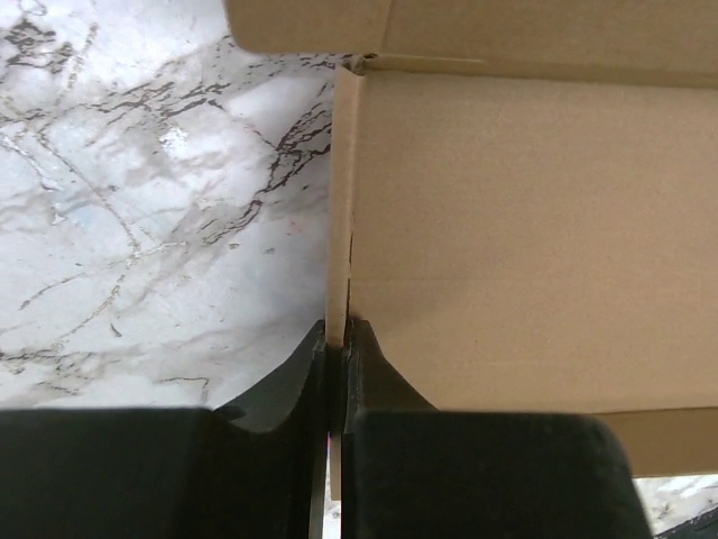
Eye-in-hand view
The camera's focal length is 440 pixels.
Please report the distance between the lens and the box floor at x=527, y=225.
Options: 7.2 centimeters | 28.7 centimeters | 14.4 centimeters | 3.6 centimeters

14.4 centimeters

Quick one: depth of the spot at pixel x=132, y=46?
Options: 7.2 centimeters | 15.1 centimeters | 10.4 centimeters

10.4 centimeters

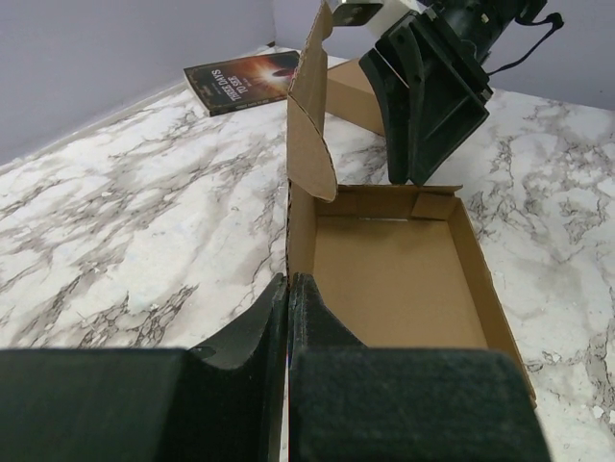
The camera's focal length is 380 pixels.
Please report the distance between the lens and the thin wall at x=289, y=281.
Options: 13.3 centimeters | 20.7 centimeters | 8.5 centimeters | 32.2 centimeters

13.3 centimeters

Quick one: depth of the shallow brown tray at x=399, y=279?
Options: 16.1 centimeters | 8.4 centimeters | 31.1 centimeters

31.1 centimeters

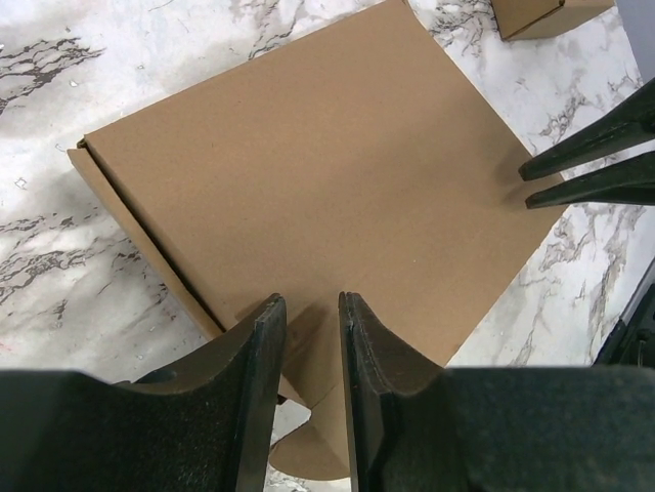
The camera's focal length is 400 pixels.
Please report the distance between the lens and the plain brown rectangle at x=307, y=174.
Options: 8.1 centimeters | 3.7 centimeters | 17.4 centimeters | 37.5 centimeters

17.4 centimeters

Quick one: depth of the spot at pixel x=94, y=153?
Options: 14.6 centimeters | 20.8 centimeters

14.6 centimeters

